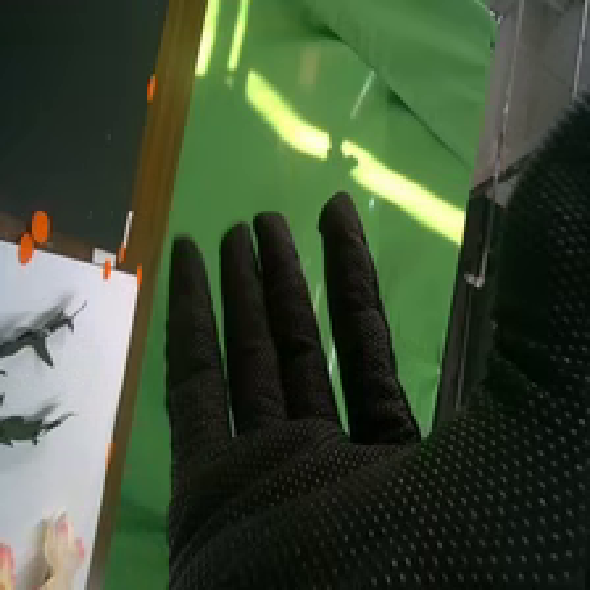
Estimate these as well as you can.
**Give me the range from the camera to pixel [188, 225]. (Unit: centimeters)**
50.0

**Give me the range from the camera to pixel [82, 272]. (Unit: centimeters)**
27.2

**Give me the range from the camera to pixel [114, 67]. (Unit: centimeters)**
27.2

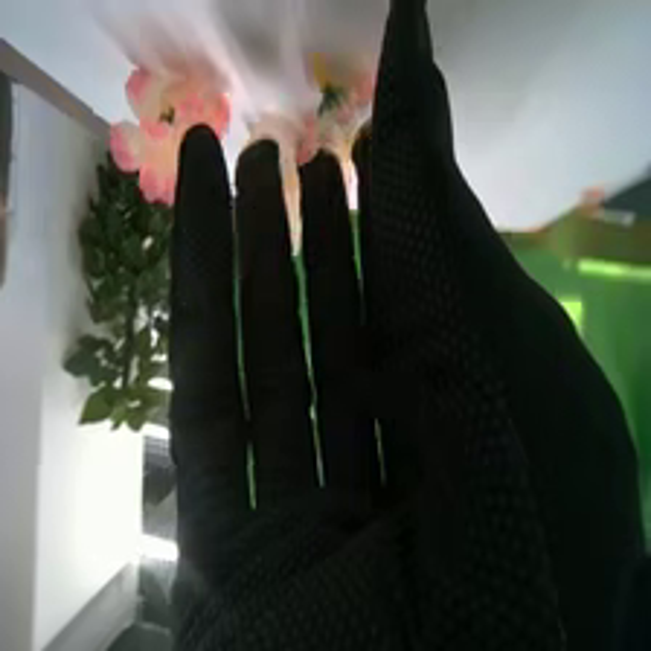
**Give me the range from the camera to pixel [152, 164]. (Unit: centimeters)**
14.0

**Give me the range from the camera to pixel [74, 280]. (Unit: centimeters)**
248.2

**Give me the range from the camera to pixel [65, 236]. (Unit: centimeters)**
242.1

